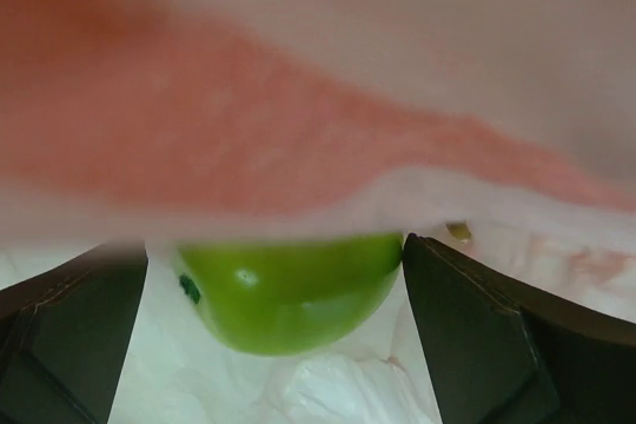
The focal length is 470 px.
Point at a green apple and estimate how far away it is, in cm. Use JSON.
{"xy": [272, 299], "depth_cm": 12.8}
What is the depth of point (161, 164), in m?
0.17
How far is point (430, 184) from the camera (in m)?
0.16
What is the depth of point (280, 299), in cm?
12.8
